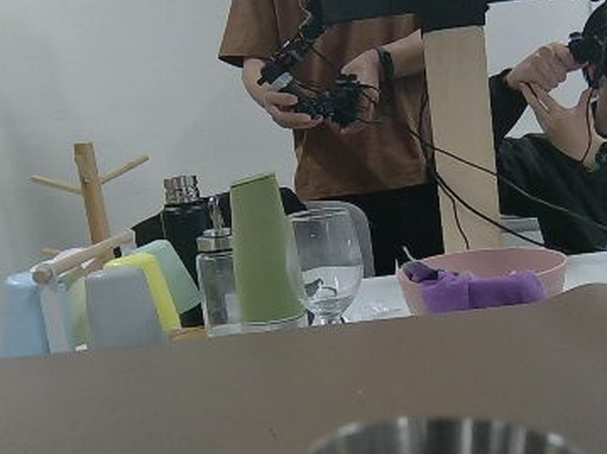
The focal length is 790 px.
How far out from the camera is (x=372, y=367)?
56.6 cm

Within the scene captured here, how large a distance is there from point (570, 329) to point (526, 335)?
34mm

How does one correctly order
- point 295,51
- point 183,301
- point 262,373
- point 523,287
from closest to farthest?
point 262,373, point 523,287, point 183,301, point 295,51

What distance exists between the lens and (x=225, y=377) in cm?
59.5

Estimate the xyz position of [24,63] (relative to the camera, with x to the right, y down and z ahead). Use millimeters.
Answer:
(-875, -513, 2639)

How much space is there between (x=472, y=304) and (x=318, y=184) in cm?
95.1

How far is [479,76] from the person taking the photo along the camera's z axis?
1.23 meters

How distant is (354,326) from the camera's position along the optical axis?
68.4 cm

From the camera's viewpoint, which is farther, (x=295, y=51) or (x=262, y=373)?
(x=295, y=51)

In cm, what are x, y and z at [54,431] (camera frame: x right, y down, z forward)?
(-16.6, 13.7, 53.4)

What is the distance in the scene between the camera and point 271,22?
5.662 ft

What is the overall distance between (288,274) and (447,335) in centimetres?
20.6

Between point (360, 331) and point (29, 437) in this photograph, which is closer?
point (29, 437)

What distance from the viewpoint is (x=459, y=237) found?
1.26 m

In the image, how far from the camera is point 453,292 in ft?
2.61

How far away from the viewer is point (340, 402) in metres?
0.51

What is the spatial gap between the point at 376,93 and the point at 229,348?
95.2 centimetres

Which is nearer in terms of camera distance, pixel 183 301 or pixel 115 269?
pixel 115 269

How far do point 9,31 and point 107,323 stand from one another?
2100mm

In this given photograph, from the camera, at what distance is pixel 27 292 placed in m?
0.79

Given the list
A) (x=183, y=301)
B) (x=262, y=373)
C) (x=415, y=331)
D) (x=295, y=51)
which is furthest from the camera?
(x=295, y=51)

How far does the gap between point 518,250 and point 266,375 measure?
48.7cm

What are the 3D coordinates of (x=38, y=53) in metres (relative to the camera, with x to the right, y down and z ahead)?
(-0.831, -0.543, 2.633)
